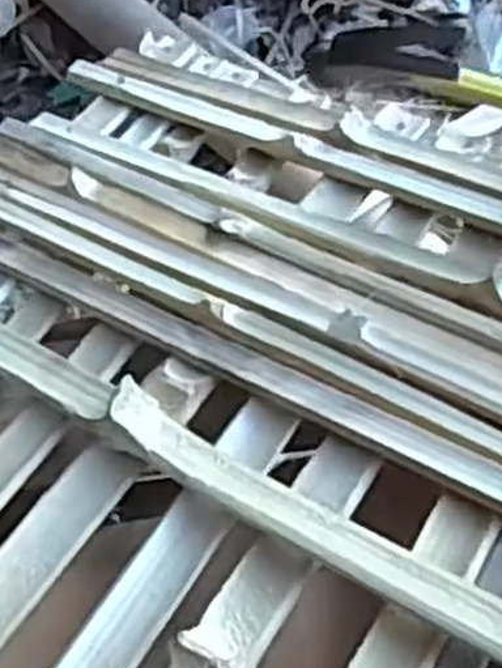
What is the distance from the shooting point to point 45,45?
41.72 inches

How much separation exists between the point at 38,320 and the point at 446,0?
73.3 cm

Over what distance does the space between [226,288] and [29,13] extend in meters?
0.672

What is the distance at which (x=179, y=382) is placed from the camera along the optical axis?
20.49 inches

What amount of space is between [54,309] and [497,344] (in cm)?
24.4

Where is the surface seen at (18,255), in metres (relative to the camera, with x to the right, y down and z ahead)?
(-0.141, -0.047, 0.593)

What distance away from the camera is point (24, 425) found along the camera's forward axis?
52.8 cm

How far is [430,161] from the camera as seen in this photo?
23.06 inches

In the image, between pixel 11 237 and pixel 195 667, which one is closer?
pixel 195 667

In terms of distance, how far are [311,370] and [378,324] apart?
4.2 cm

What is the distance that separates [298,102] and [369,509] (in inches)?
11.51

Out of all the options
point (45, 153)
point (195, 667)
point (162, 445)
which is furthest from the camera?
point (45, 153)

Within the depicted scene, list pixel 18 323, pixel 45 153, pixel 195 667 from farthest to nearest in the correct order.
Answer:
pixel 45 153
pixel 18 323
pixel 195 667

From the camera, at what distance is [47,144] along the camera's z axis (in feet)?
2.098

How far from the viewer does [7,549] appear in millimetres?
479

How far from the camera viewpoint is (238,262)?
1.828ft

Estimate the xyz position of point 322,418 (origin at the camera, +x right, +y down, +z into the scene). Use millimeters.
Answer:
(34, 41, 499)

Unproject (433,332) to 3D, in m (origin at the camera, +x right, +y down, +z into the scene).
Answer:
(0.090, -0.001, 0.508)

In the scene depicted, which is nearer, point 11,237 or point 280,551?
point 280,551

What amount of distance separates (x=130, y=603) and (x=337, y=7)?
2.677ft

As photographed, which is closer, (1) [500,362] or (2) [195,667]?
(2) [195,667]

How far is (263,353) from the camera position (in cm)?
51.6

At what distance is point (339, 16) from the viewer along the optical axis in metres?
1.092
